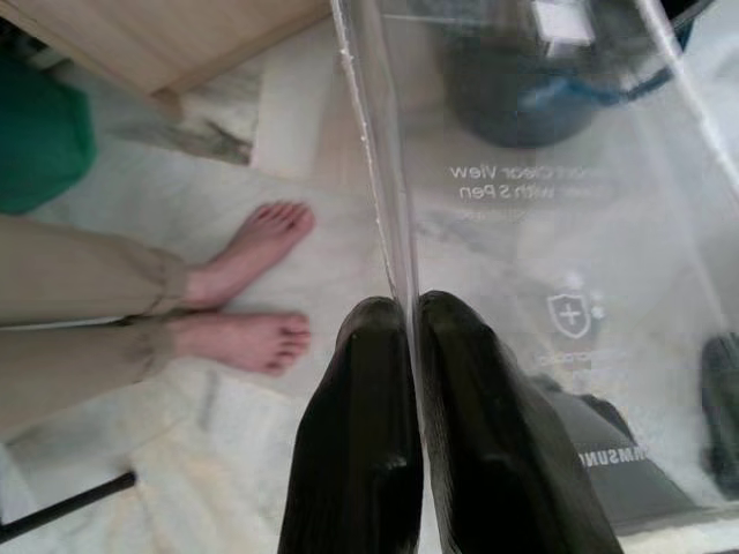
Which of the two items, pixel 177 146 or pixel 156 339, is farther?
pixel 177 146

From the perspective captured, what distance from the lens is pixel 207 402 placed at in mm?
767

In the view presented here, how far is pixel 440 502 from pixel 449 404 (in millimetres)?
18

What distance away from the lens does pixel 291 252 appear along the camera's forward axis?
2.435ft

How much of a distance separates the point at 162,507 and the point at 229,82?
73.9 centimetres

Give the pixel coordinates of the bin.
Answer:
(543, 80)

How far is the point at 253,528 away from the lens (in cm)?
72.6

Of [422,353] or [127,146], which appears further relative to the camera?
[127,146]

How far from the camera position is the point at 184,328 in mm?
679

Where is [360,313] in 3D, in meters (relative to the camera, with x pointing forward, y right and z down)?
(0.085, -0.003, 0.007)

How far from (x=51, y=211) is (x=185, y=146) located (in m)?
0.310

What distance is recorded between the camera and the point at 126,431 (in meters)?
0.814

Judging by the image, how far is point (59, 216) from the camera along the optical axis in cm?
89.8

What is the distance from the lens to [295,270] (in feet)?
2.418

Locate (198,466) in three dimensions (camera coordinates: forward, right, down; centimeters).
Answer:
(76.5, -29.3, 31.7)

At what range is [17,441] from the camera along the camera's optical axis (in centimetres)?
87.0

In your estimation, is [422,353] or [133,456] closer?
[422,353]

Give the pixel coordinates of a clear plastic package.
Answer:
(554, 254)
